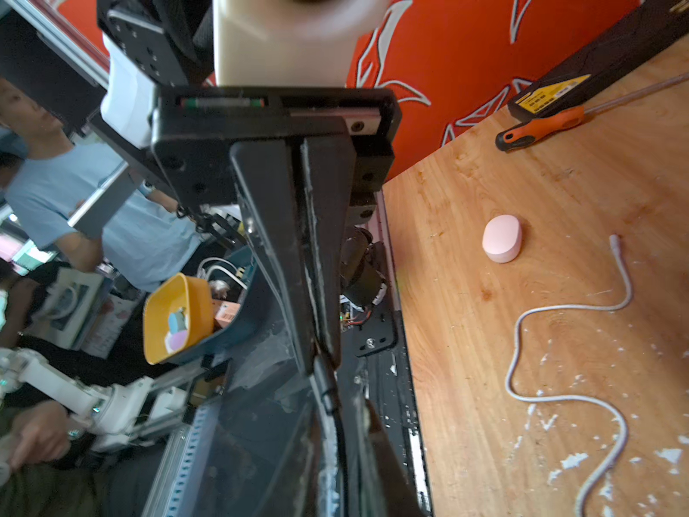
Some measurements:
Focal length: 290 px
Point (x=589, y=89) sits 424 millimetres from the camera.
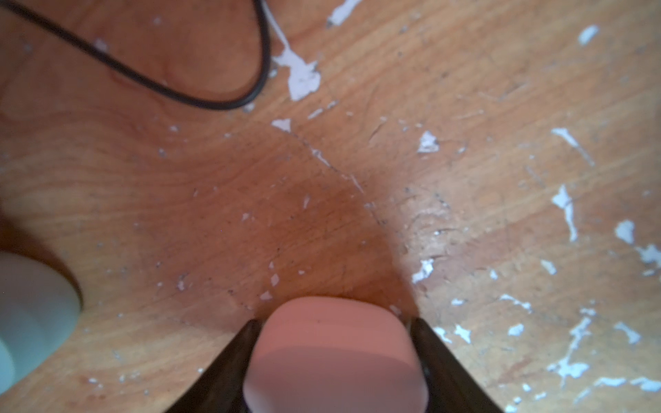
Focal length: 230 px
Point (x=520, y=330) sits 96 millimetres from the camera.
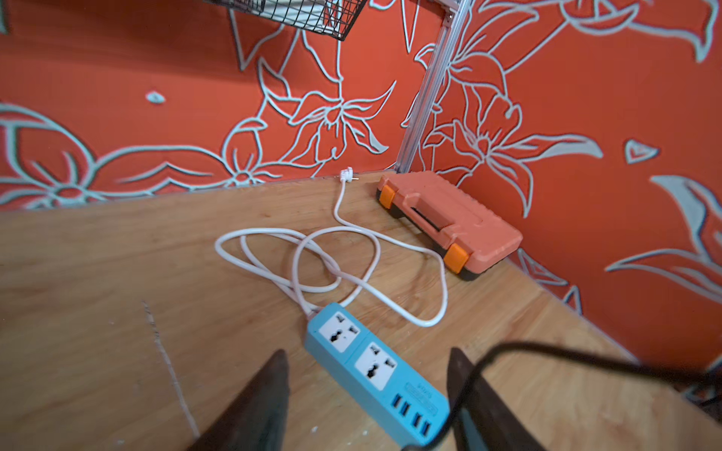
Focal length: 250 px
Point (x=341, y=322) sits 282 millimetres from the camera.
